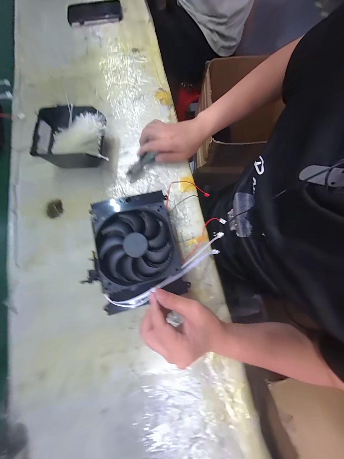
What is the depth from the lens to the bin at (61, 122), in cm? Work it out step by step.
Opposite edges: (32, 136), (104, 136)
Actual span across the view ≈ 16.2 cm
Span in pixels = 104 − 32 = 72 px
Focal length ≈ 150 px
Depth = focal length × actual span / span in pixels = 150 × 16.2 / 72 = 33.8 cm
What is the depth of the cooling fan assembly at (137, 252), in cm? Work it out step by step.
Opposite edges: (128, 196), (128, 300)
Actual span across the view ≈ 17.1 cm
Span in pixels = 300 − 196 = 104 px
Depth = focal length × actual span / span in pixels = 150 × 17.1 / 104 = 24.7 cm
